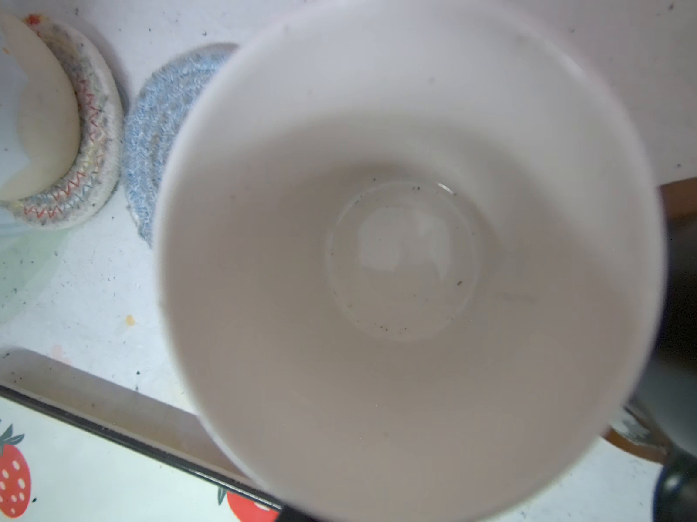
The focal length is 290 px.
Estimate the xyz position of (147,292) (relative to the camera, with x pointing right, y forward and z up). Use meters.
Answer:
(-0.113, 0.174, -0.017)

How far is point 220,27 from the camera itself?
15.5cm

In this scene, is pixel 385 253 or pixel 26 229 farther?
pixel 26 229

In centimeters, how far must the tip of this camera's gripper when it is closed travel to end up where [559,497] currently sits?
11.5

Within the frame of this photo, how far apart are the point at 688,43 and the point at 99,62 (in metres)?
0.265

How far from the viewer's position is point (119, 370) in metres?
0.182

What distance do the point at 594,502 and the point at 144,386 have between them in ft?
0.807

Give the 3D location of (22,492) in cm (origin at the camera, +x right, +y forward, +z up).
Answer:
(-21.8, 20.4, -14.5)

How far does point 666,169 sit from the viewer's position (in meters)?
0.113

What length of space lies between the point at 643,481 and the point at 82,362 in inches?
12.11

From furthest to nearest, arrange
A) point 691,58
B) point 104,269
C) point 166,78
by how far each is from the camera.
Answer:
point 104,269
point 166,78
point 691,58

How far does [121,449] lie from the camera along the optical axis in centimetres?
18.1

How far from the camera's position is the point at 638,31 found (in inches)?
4.48

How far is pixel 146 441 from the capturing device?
164 mm

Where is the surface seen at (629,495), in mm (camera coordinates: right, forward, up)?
(130, 121, -101)

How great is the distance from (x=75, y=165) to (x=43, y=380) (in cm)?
12.9

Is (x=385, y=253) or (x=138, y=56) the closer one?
(x=385, y=253)

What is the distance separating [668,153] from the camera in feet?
0.370

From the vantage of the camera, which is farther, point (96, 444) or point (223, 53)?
point (96, 444)

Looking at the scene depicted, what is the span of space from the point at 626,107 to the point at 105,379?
299 mm

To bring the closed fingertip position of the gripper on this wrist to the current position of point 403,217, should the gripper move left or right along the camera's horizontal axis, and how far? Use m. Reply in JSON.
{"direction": "right", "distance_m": 0.019}

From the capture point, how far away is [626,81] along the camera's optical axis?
0.115 meters

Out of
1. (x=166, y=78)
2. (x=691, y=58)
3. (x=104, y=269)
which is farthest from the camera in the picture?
(x=104, y=269)

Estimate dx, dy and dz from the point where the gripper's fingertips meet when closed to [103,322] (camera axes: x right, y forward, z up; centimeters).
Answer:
(-15.0, 9.1, 2.1)

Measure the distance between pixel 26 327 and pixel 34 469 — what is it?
8.8 centimetres

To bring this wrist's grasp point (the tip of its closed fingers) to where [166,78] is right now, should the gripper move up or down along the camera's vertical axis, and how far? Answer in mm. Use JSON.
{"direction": "up", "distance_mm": 141}

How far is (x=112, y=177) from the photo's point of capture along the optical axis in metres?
0.169
